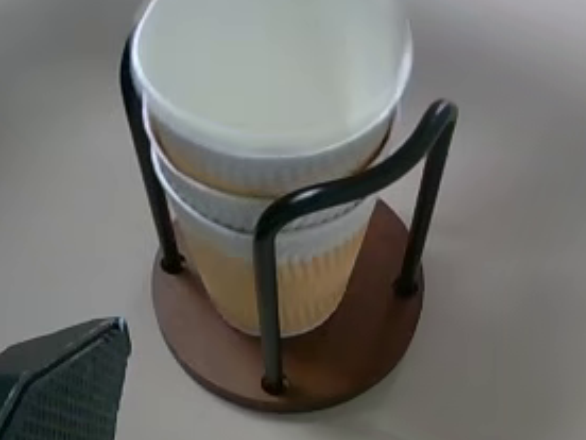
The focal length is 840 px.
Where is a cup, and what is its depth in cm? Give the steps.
Pixel: (272, 54)
Opposite edges: (134, 73), (408, 73)
Apparent span = 408 - 134 = 274 px
True span: about 6.6 cm
Depth = focal length * true span / apparent span = 840 * 6.6 / 274 = 20.2 cm
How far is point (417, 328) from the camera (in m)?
0.327
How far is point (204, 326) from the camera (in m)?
0.314
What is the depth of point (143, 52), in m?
0.199
